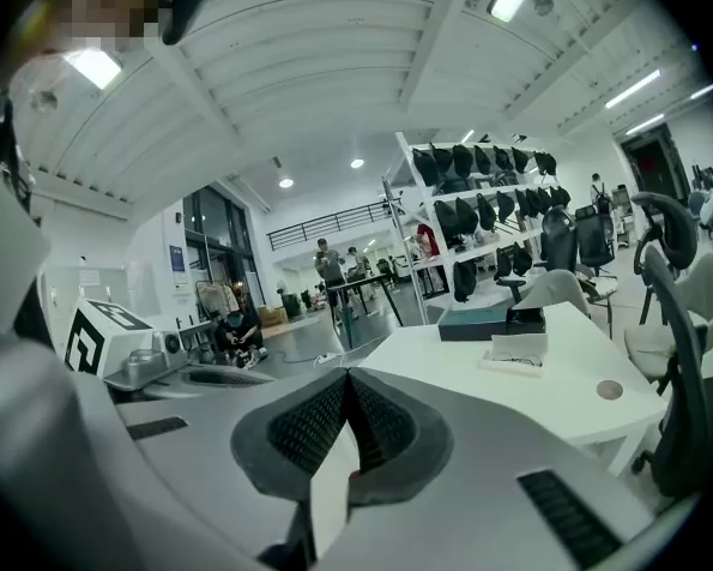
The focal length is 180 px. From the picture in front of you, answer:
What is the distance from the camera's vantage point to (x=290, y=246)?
20.237 feet

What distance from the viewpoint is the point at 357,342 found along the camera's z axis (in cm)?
224.4

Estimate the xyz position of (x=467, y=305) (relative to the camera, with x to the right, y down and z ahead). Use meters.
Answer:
(0.804, 0.146, 1.203)

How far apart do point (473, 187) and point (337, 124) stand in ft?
5.127

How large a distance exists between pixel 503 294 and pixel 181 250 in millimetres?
4583

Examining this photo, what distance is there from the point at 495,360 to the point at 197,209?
5.741 m

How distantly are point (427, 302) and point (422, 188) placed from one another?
1044 millimetres

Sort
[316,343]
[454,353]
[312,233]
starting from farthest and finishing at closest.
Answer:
[312,233]
[316,343]
[454,353]

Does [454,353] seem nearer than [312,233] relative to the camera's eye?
Yes

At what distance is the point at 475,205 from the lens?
4.201ft

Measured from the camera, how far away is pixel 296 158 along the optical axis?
478.7 centimetres

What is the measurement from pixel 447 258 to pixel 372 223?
5595mm

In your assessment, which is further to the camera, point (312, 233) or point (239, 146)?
point (312, 233)

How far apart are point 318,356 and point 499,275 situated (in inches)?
79.83

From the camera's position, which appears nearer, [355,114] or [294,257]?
[355,114]

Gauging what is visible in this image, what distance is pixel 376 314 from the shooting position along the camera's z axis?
11.285 feet

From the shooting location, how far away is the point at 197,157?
129.3 cm

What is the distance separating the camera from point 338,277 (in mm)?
3358

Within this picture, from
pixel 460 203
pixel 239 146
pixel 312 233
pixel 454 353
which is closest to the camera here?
pixel 454 353

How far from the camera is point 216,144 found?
4.211 feet

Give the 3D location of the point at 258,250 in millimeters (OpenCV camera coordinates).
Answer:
(-3468, -1243, 5844)

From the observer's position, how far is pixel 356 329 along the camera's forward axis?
9.568 ft

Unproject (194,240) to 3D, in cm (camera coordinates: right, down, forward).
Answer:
(-364.7, -99.8, 317.9)
